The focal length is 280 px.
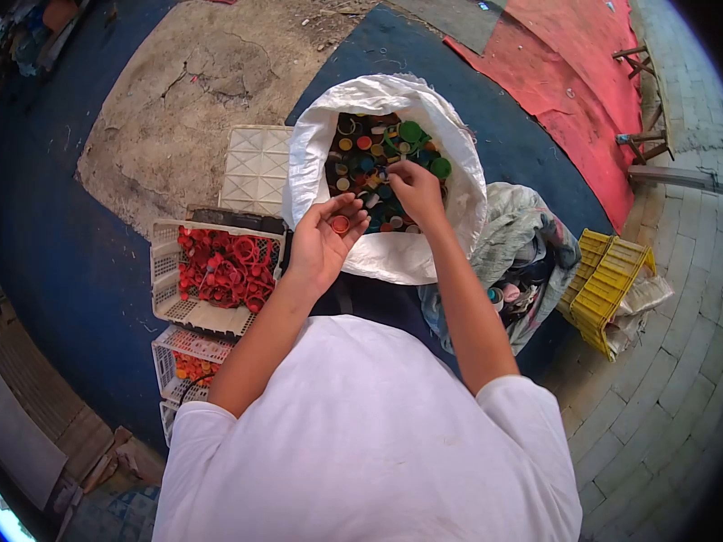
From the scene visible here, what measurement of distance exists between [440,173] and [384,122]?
18.6 centimetres

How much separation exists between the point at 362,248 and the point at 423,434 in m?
0.33

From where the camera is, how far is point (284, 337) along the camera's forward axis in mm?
350

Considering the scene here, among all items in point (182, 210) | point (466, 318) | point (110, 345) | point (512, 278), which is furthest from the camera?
point (110, 345)

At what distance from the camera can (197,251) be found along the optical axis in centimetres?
88.6

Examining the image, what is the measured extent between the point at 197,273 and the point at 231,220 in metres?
0.25

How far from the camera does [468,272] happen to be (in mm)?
393

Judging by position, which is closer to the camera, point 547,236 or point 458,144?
point 458,144

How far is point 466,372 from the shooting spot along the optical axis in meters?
0.37

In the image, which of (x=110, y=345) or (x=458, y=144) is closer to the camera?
(x=458, y=144)

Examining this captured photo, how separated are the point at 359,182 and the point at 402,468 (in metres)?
0.60

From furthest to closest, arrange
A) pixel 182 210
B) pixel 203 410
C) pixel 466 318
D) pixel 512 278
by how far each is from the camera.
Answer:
1. pixel 182 210
2. pixel 512 278
3. pixel 466 318
4. pixel 203 410

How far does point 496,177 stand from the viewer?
1.31 metres

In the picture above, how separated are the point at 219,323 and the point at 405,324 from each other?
0.65m

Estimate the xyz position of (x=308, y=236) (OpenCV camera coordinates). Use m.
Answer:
(-0.069, -0.046, 0.355)

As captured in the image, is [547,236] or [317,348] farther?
[547,236]

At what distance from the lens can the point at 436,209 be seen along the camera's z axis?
1.380 ft

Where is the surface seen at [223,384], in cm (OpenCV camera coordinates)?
(-19.0, 16.0, 32.8)

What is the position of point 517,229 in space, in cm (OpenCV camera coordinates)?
(40.8, -10.7, 63.5)

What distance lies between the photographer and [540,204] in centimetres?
76.9

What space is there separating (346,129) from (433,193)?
0.32 metres

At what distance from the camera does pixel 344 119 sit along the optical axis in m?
0.61

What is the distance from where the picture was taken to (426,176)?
43.4 centimetres
